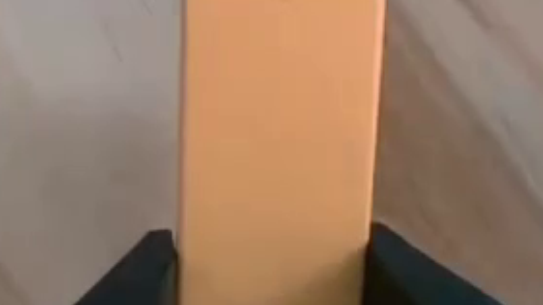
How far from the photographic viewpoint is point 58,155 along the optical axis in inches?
5.97

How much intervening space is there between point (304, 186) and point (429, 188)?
64 mm

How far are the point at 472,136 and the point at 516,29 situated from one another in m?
0.025

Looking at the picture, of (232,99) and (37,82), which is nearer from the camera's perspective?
(232,99)

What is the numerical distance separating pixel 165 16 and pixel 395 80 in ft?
0.181

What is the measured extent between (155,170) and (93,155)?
1.6 cm

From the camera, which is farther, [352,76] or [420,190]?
[420,190]

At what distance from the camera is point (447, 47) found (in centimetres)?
14.4

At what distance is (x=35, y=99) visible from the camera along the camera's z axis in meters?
0.150

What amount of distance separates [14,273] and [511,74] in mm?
129

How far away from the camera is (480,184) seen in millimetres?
148

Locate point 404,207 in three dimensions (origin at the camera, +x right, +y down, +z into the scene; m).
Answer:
(0.030, 0.013, 0.149)

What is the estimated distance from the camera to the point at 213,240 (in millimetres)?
92

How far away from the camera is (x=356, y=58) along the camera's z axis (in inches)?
3.61

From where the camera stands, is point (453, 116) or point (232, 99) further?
point (453, 116)

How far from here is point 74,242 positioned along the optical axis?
15.4 centimetres

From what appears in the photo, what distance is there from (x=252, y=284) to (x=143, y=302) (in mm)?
21

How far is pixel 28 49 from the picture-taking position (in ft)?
0.489

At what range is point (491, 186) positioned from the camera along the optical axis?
0.147 metres

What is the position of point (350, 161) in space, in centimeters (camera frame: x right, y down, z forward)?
(1.1, 0.1, 9.3)

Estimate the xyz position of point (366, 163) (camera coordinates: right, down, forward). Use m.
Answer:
(0.013, 0.002, 0.093)
